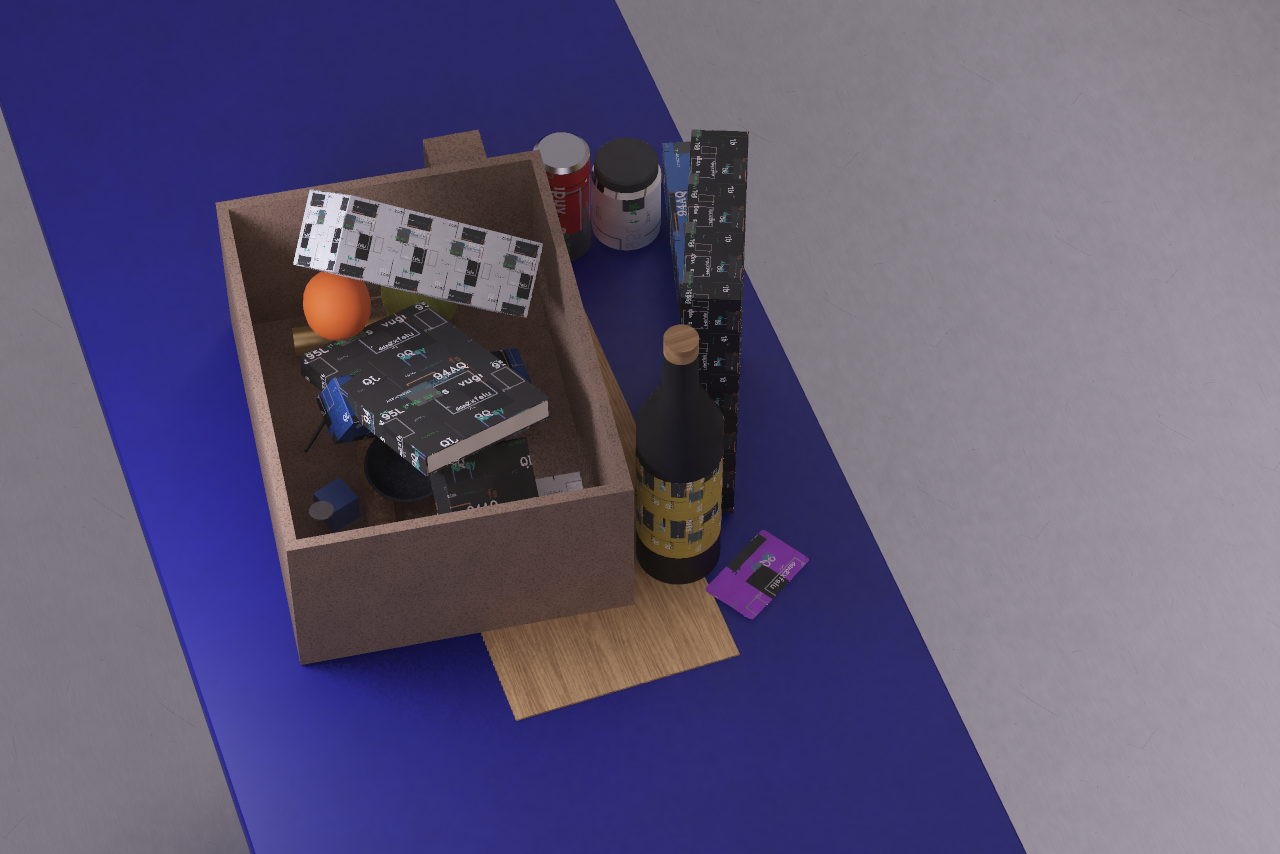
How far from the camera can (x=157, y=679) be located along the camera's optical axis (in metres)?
4.41

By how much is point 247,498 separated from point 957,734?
682 millimetres

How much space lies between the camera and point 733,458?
11.009 feet

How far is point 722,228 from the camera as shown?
127.17 inches

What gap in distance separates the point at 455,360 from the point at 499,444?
9.8 centimetres

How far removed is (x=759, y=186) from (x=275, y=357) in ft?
4.81

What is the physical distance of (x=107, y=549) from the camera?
14.848 feet

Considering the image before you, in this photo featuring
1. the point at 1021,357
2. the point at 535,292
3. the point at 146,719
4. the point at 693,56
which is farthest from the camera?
the point at 693,56

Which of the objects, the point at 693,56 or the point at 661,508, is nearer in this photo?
the point at 661,508

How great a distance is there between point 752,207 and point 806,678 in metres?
1.63

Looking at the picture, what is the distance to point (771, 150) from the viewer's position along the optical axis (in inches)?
193.78

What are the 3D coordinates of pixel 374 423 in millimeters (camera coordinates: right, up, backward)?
(-232, 3, -3300)

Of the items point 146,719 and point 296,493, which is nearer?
point 296,493

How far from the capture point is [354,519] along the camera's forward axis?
3408 mm

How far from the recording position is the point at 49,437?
4.63m

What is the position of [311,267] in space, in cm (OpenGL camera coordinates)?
(-28.7, 13.9, -330.0)

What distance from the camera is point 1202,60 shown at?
5.02 meters

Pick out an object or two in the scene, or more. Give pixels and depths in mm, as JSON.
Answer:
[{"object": "bottle", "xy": [679, 469], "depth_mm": 3236}, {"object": "book", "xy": [427, 388], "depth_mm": 3326}]
